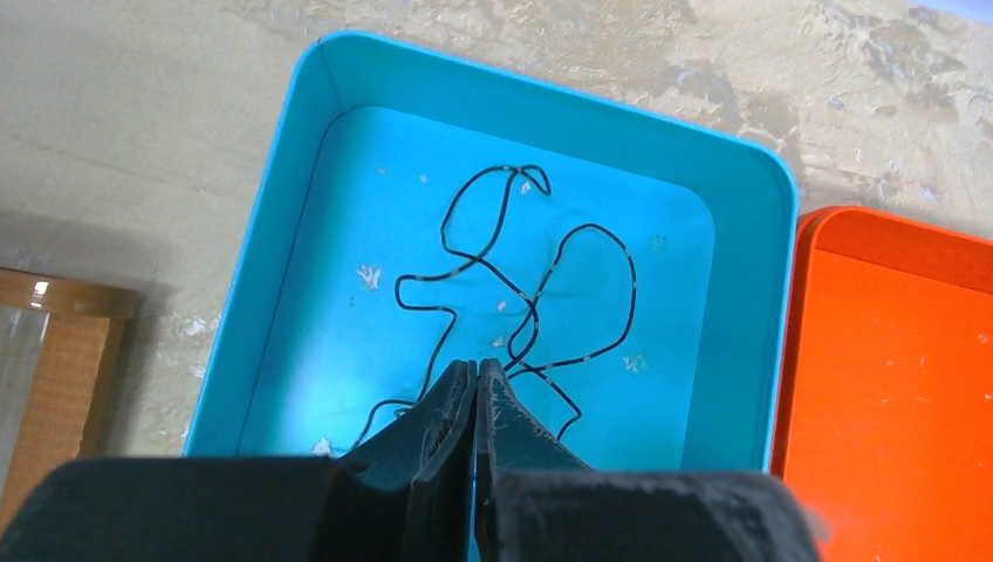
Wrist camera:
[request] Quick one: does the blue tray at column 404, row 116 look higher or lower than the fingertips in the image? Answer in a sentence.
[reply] In the image, the blue tray at column 404, row 116 appears higher than the fingertips.
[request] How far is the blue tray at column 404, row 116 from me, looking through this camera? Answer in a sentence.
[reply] The z-distance from the camera to the blue tray at column 404, row 116 is 0.220 metres.
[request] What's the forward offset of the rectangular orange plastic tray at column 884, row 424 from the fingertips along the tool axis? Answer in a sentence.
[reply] To be level with the rectangular orange plastic tray at column 884, row 424, the gripper must still advance 0.032 metres.
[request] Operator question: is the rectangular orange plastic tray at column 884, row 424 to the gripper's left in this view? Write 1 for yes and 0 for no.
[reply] 0
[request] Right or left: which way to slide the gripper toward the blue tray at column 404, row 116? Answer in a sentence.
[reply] With respect to the fingers, the blue tray at column 404, row 116 is located on the left.
